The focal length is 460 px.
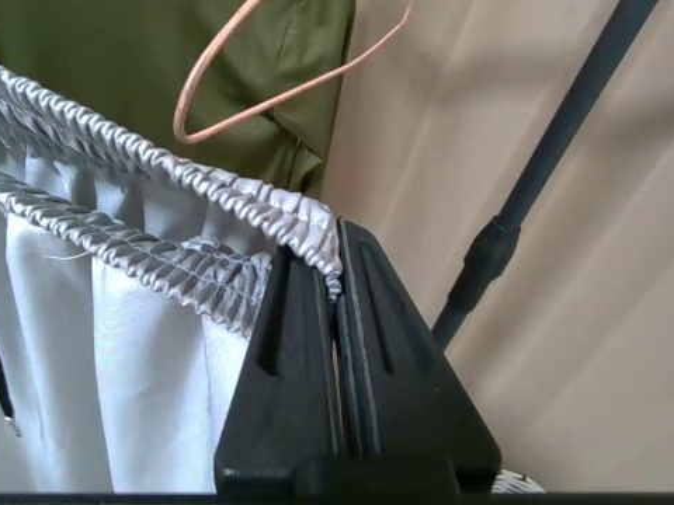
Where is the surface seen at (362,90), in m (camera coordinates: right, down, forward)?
(0.036, -0.227, 0.642)

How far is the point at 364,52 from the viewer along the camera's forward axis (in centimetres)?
61.4

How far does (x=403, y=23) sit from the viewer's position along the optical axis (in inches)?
22.31

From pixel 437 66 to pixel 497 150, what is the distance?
14.0cm

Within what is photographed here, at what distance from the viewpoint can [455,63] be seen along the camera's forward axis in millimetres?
590

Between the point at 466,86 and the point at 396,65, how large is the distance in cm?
9.5

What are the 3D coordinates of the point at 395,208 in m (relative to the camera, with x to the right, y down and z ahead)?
(0.090, -0.069, 0.720)

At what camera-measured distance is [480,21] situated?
0.559 metres

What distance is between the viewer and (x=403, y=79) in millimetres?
616

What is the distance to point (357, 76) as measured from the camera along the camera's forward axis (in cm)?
63.3

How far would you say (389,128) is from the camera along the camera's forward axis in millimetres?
657

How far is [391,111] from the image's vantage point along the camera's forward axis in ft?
2.111

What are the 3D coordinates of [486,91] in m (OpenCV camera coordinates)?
(0.191, -0.207, 0.602)

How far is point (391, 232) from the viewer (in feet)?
2.462

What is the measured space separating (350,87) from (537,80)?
0.237 metres
